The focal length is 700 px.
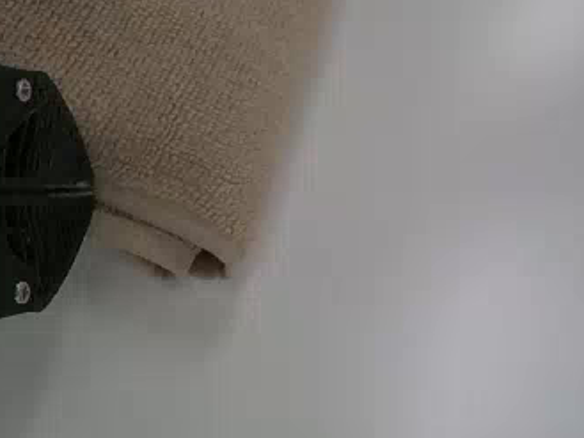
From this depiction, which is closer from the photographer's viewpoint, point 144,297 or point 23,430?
point 23,430

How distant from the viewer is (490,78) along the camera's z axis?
36.8 cm

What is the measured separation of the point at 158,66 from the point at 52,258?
0.078 metres

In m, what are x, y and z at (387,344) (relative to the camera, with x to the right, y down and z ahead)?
(0.036, 0.047, 0.265)

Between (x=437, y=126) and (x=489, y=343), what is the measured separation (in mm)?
104

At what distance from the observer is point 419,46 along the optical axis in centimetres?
34.6

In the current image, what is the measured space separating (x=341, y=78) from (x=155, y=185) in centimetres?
12.8

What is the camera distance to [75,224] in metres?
0.171

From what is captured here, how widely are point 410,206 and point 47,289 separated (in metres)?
0.178

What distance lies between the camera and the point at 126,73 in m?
0.208

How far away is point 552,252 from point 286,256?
154 mm

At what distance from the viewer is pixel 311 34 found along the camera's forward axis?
10.29 inches

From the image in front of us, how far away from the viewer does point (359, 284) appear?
270mm

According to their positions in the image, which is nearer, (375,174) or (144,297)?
(144,297)

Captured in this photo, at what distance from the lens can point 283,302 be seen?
9.79 inches

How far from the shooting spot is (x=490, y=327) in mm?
298

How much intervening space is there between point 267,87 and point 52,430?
124 mm

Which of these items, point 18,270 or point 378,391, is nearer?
point 18,270

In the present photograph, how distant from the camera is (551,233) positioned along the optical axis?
34.4 cm

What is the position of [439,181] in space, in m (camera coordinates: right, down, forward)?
(0.067, -0.017, 0.315)

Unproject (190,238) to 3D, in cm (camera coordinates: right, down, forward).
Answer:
(-3.0, 0.6, 21.2)

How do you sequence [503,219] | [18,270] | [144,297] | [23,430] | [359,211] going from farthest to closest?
[503,219] > [359,211] > [144,297] > [23,430] > [18,270]

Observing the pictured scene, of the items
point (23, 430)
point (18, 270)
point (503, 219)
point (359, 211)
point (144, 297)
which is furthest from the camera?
point (503, 219)
